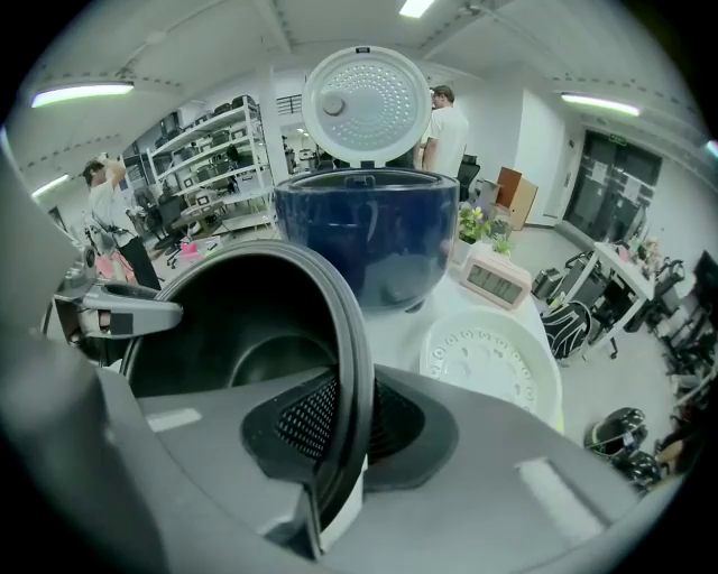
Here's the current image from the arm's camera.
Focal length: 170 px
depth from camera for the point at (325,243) 17.2 centimeters
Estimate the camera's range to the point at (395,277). 19.1 centimeters
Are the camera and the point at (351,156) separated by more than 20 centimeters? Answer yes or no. yes
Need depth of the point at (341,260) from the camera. 17.8 centimeters
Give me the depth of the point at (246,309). 16.2 centimeters
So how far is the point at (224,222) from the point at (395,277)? 345.0 centimeters
